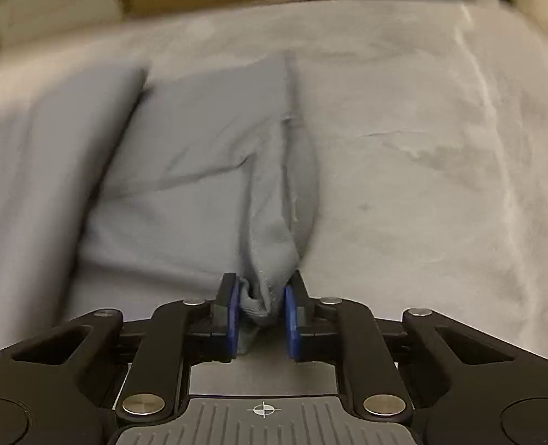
Query: Depth of the garment located at column 194, row 155 from the viewer in centimetres? A rough figure will do.
Result: 21 centimetres.
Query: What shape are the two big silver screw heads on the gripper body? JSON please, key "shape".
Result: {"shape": "round"}
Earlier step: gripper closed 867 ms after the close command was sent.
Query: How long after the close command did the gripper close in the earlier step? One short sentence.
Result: It closed 867 ms after the command.
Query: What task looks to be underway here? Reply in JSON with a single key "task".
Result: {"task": "handling or folding cloth"}
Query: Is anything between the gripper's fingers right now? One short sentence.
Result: Yes, the gripper is pinching a fold of grey fabric.
Query: Which is farther away in this picture, point column 369, row 238 or point column 393, row 25?
Result: Point column 393, row 25.
Query: Which is the far one, point column 523, row 294 or point column 489, row 181?
Result: Point column 489, row 181.
